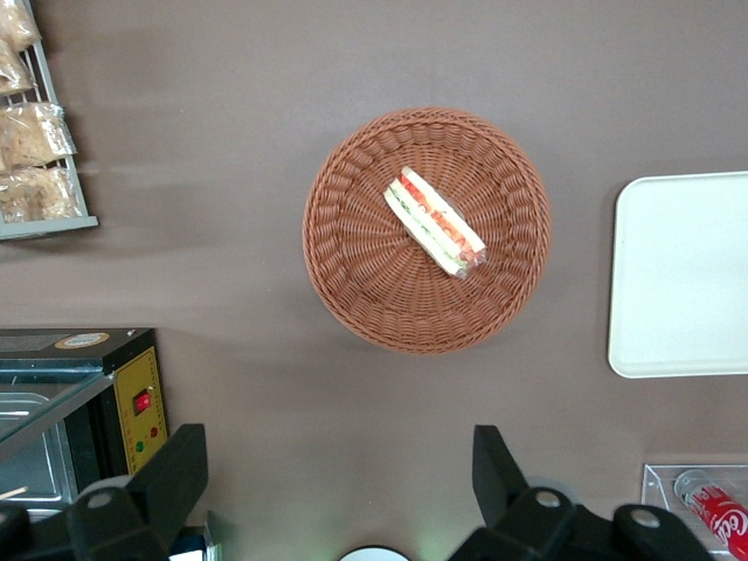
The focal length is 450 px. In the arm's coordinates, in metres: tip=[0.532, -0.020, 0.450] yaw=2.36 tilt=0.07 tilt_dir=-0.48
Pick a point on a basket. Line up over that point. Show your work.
Basket: pixel (372, 275)
Where the gripper would land: (387, 264)
Error right in the image ~ -0.021 m
Error up in the image ~ -0.013 m
Image right, in the arm's axes = (cos(yaw), sin(yaw)) = (cos(2.36), sin(2.36)) = (-0.710, 0.704)
Image up, in the arm's axes = (-sin(yaw), cos(yaw)) = (-0.704, -0.710)
Move = error right * image right + error up * image up = -0.021 * (-0.710, 0.704) + (-0.013) * (-0.704, -0.710) = (0.024, -0.006) m
New position = tip + move = (0.532, -0.020) + (0.024, -0.006) = (0.556, -0.026) m
Length of the move = sqrt(0.024**2 + (-0.006)**2) = 0.025 m
Lined up to begin with (within 0.02 m)? 0.025 >= 0.02, so no
